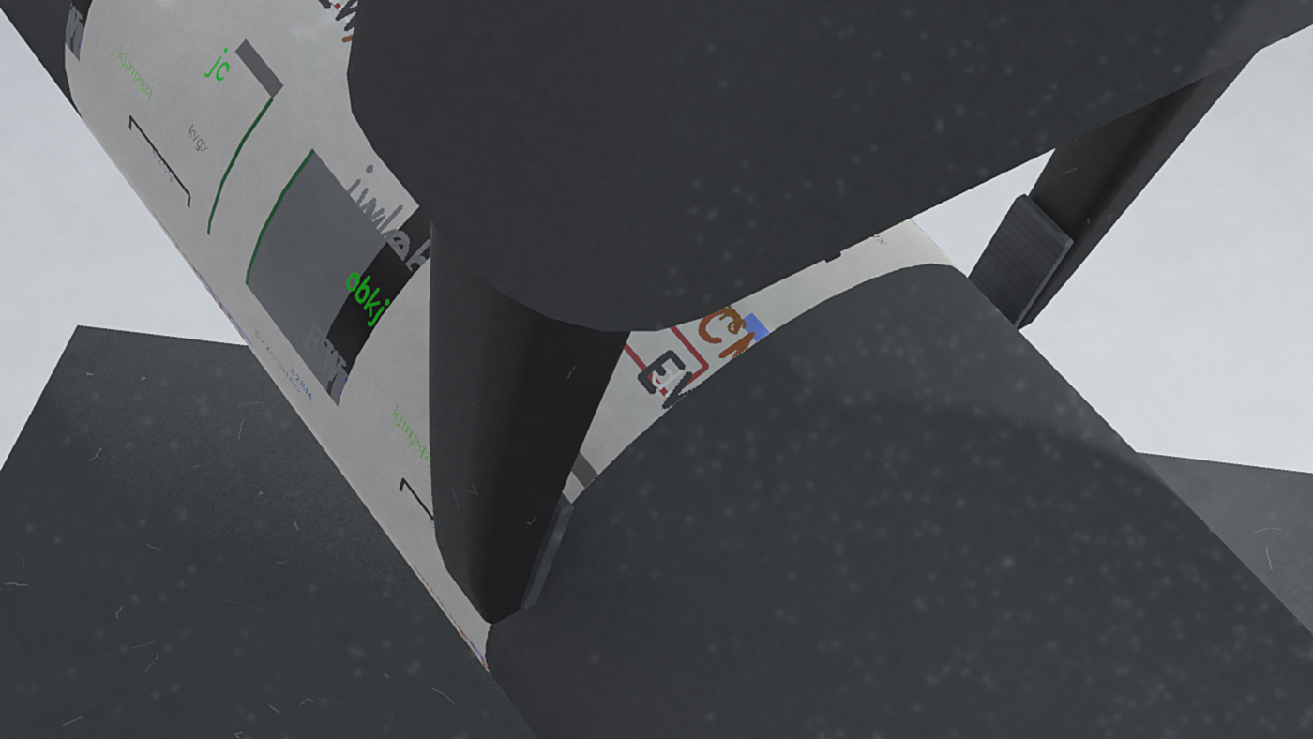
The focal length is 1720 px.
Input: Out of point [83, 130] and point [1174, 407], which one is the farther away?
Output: point [83, 130]
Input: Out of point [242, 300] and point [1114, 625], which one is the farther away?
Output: point [242, 300]
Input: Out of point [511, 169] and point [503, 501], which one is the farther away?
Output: point [503, 501]
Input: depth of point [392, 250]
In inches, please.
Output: 8.8 inches
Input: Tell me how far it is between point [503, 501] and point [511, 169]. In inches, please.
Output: 2.4 inches
